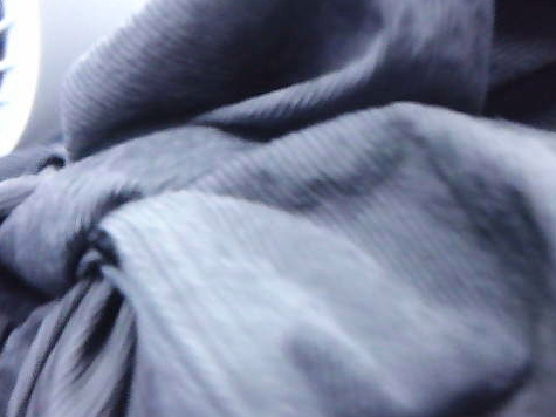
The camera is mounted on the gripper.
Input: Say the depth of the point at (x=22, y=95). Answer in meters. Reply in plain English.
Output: Looking through the camera, the point at (x=22, y=95) is about 0.196 m away.
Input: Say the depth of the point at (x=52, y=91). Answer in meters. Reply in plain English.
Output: Looking through the camera, the point at (x=52, y=91) is about 0.200 m away.
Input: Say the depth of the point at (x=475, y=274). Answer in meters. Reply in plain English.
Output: Looking through the camera, the point at (x=475, y=274) is about 0.093 m away.
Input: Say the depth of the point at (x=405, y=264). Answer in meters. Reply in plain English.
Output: Looking through the camera, the point at (x=405, y=264) is about 0.096 m away.
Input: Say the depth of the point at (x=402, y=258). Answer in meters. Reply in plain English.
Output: Looking through the camera, the point at (x=402, y=258) is about 0.096 m away.
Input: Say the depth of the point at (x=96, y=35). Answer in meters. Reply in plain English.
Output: Looking through the camera, the point at (x=96, y=35) is about 0.205 m away.
